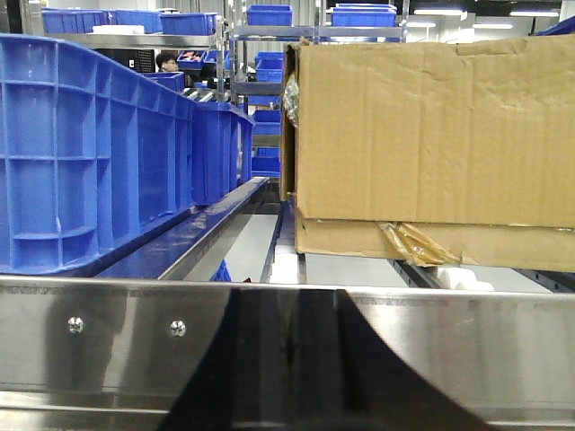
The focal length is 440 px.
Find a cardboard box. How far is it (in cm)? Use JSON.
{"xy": [432, 145], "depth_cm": 38.5}
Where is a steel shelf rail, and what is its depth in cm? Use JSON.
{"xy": [108, 332], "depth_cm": 25.5}
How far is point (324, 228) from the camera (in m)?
0.414
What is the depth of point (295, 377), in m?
0.080
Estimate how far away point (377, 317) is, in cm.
26.0
